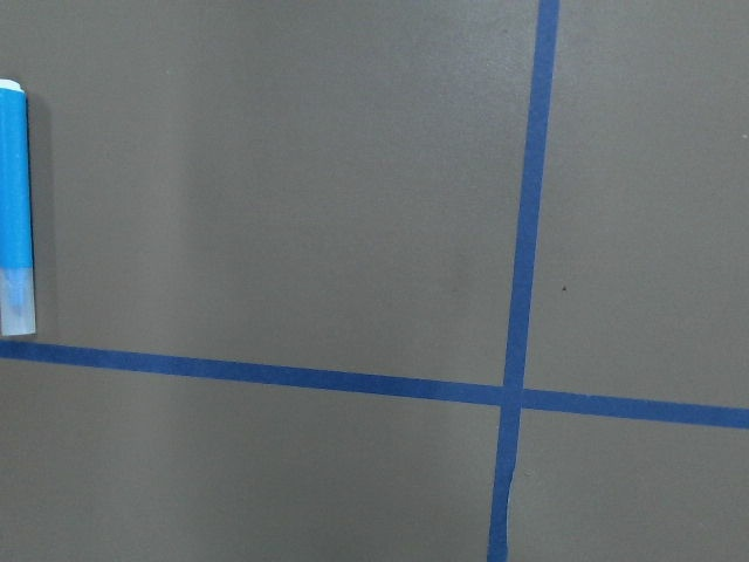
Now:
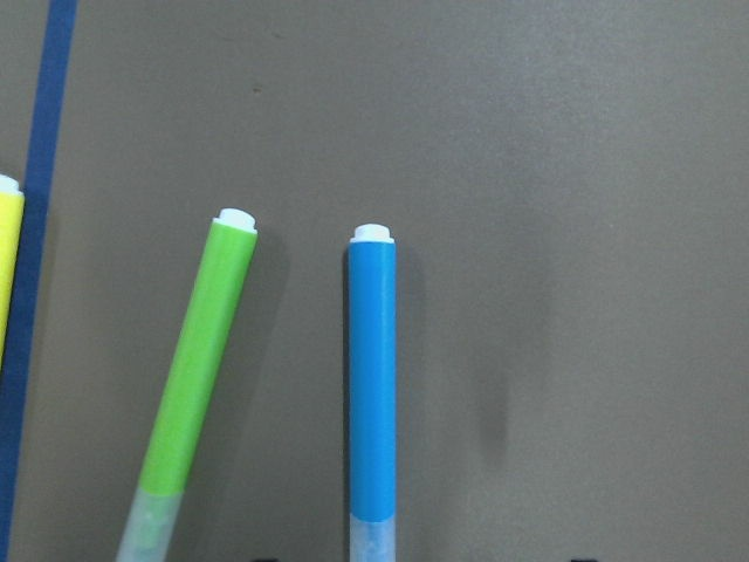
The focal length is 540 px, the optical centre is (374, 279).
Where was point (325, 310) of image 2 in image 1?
out of view
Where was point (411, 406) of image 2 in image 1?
[45, 200]
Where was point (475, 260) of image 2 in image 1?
[81, 101]
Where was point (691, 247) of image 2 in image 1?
[220, 82]
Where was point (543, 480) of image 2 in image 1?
[131, 243]
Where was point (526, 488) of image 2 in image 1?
[120, 249]
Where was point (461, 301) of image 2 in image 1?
[74, 129]
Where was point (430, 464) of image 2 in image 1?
[59, 237]
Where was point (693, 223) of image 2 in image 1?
[221, 66]
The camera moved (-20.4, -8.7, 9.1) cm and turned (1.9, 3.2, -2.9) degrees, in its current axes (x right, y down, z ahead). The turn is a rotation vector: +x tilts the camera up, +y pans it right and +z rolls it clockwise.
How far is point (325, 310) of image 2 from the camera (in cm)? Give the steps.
Same point in image 1: out of view, so can't triangulate
Estimated depth ≈ 19.1 cm
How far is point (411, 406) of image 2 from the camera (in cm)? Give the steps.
Same point in image 1: (45, 200)
Lens distortion: small
Corrected for the turn = (45, 200) rotated by (-1.9, -3.2, 2.9) degrees = (8, 198)
Parallax in x = 8 - 411 = -403 px
Pixels from centre = 8 - 374 = -366 px
Depth = (focal length · move right - pixels from centre · move ahead) / parallax = (540 · (-20.4) - (-366) · 9.1) / (-403) = (-11016 - (-3330.6)) / (-403) = -7685.4 / (-403) = 19.1 cm
